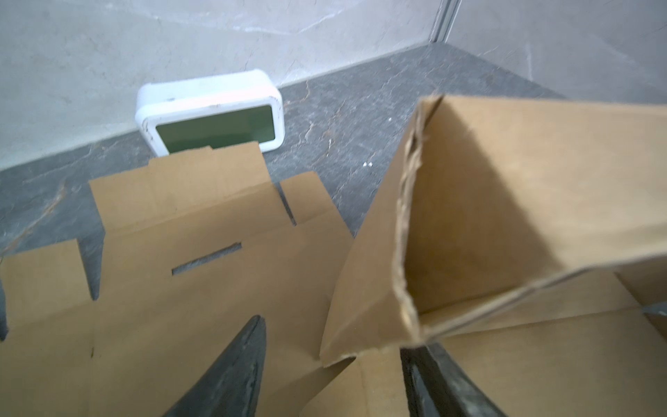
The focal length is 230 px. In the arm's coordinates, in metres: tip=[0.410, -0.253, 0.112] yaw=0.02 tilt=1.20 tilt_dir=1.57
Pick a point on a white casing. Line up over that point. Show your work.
White casing: at (198, 97)
Spot straight below the gripper: (323, 371)
Error right in the picture ~ -0.125 m
Error up in the picture ~ 0.191 m
Picture right, in the arm's axes = (cos(yaw), sin(yaw)) = (cos(0.02), sin(0.02)) = (1.000, 0.020)
Picture up, in the arm's axes = (-sin(yaw), cos(yaw)) = (-0.020, 1.000)
Move = error right * picture right + error up * picture up = -0.125 * (1.000, 0.020) + 0.191 * (-0.020, 1.000) = (-0.129, 0.189) m
New position = tip + move = (0.410, -0.253) + (-0.129, 0.189) = (0.281, -0.064) m
Length of the move = sqrt((-0.129)**2 + 0.189**2) = 0.229 m
Already lined up (within 0.02 m)? 0.229 >= 0.02, so no
